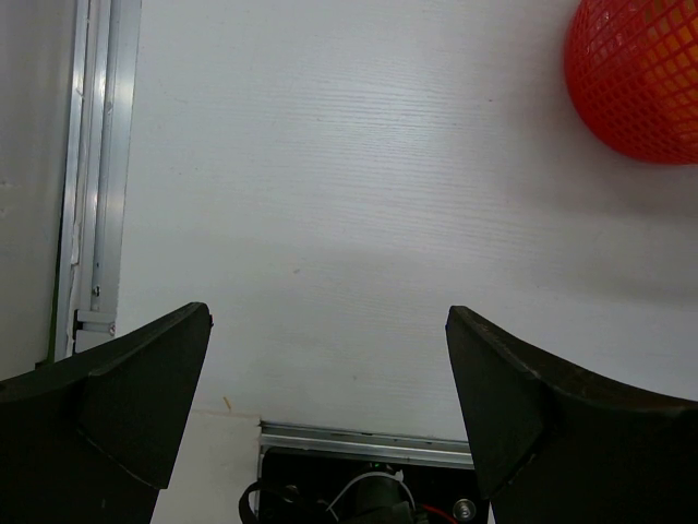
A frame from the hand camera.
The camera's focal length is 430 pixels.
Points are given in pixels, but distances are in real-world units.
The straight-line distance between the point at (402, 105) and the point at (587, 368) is 0.27 metres.
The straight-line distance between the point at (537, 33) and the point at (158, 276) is 0.38 metres.
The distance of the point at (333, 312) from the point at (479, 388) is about 0.26 metres.
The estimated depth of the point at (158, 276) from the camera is 0.37 metres.
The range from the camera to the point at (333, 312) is 0.37 metres.
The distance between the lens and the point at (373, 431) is 0.37 metres.
